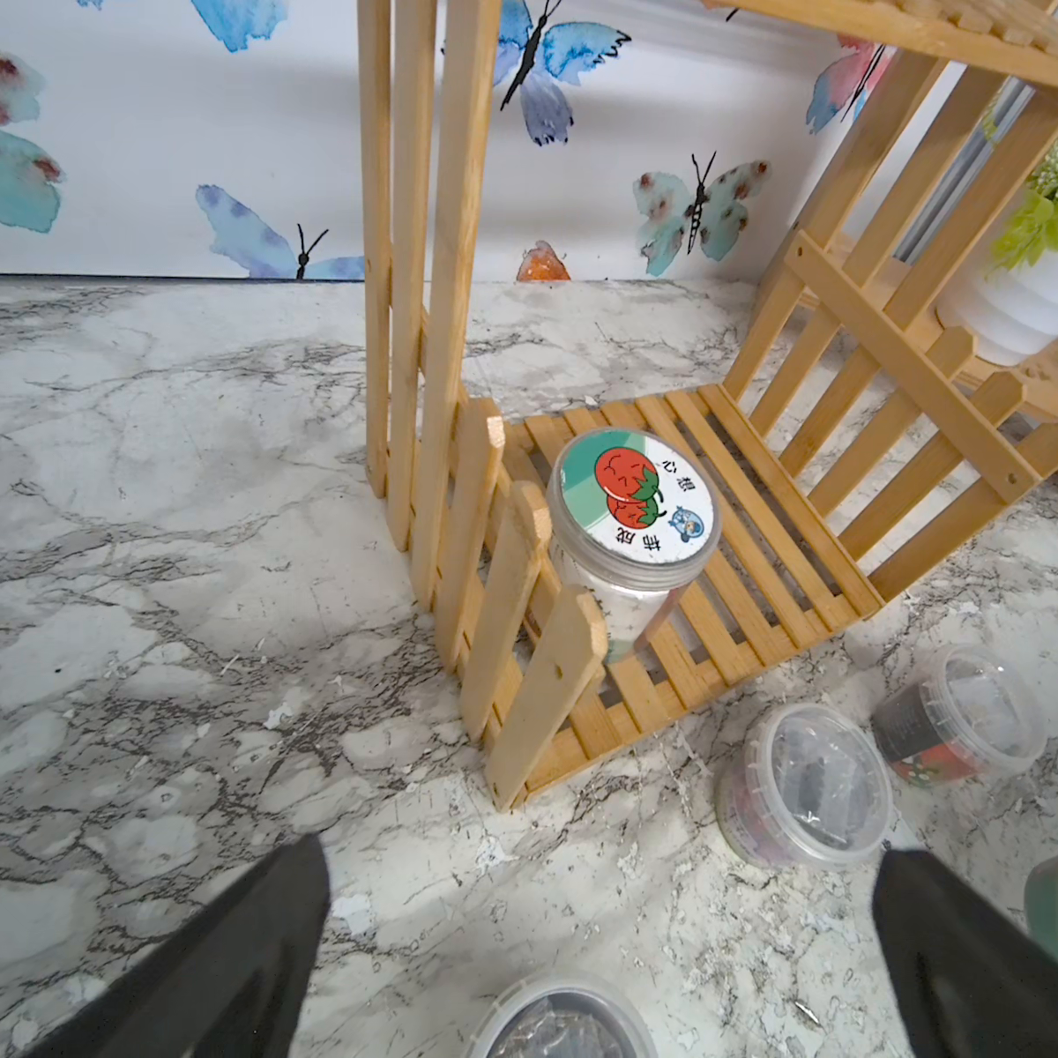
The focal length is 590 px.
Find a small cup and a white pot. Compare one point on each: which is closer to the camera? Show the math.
Small cup: pixel (957, 725), depth ~ 31.4 cm
White pot: pixel (1023, 306), depth ~ 48.1 cm
Depths: 31.4 < 48.1
Answer: small cup
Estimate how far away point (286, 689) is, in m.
0.286
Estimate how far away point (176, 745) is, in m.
0.260
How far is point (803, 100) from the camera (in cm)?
54.4
